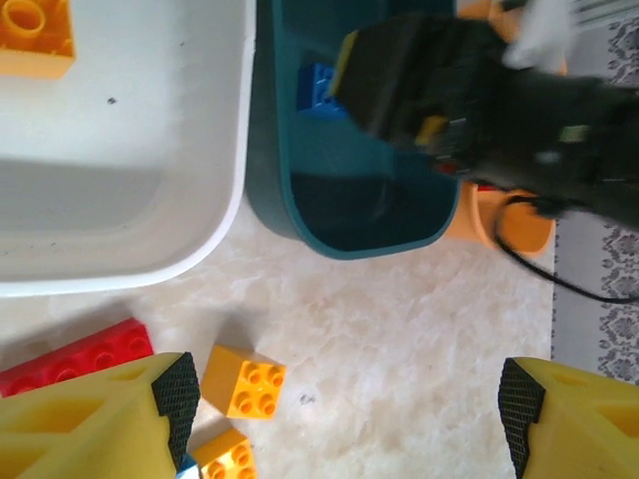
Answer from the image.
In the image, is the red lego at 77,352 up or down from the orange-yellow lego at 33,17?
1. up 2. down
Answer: 2
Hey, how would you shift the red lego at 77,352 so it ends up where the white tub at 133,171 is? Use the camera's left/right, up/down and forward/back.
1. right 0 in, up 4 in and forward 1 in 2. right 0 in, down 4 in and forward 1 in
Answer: 1
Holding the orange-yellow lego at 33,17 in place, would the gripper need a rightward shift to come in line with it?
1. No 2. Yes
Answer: 1
